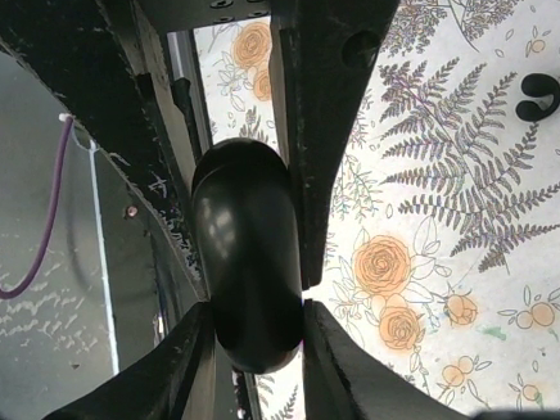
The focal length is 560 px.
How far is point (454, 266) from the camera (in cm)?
33.4
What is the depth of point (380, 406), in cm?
7.8
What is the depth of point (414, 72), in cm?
36.7
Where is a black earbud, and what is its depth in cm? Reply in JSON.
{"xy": [538, 84], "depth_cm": 31.1}
